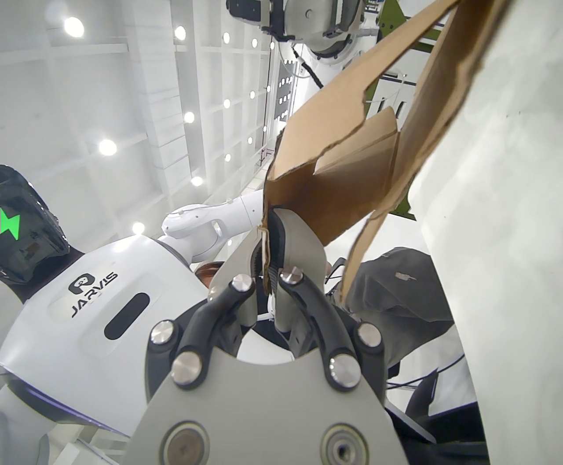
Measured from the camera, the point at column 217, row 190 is 5.39 m away.
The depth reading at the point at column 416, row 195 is 0.48 m.
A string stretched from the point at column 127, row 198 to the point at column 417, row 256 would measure 4.50 m.
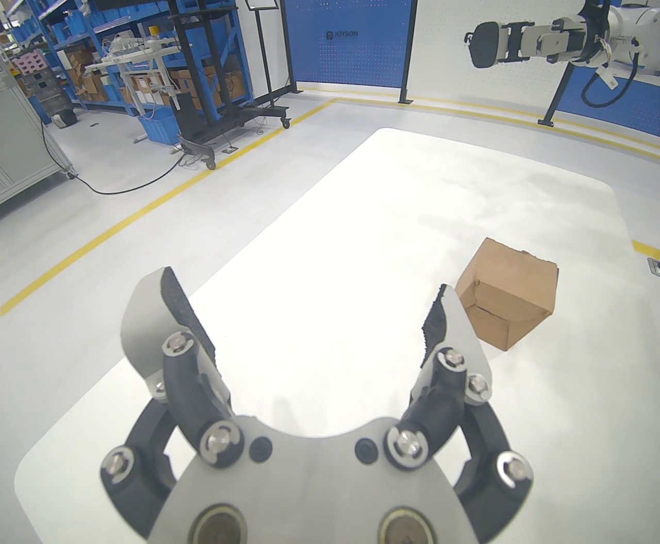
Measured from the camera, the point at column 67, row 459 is 0.21 m away.
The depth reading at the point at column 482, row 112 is 2.35 m.
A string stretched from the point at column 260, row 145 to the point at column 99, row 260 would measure 1.56 m.
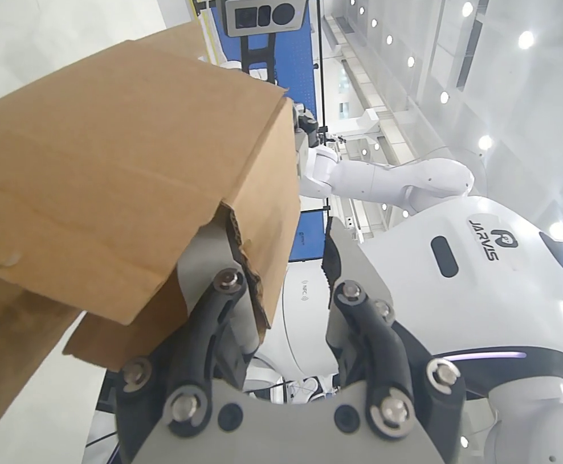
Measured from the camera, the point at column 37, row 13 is 0.25 m away.
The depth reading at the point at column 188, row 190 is 0.07 m.
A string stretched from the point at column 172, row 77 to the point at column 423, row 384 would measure 0.13 m.
